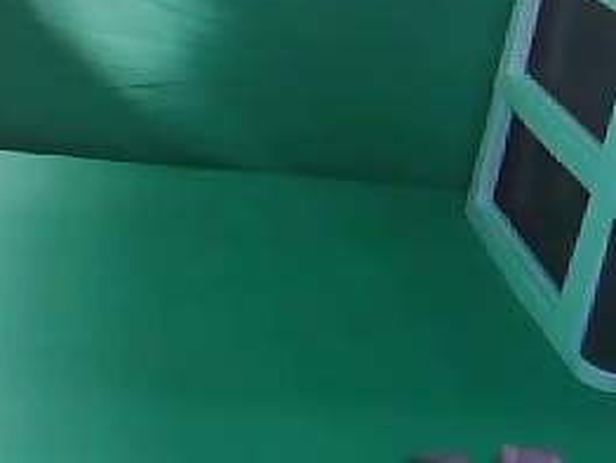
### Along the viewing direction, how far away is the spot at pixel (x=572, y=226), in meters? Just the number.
0.643

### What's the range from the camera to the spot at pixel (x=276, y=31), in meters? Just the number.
0.751

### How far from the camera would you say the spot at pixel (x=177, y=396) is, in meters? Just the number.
0.546

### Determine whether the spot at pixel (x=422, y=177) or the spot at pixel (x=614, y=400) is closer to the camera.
spot at pixel (x=614, y=400)

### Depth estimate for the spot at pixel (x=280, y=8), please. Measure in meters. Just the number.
0.744

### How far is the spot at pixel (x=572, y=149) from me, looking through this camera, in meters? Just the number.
0.646

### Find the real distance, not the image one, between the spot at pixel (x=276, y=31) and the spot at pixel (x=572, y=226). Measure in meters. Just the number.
0.237

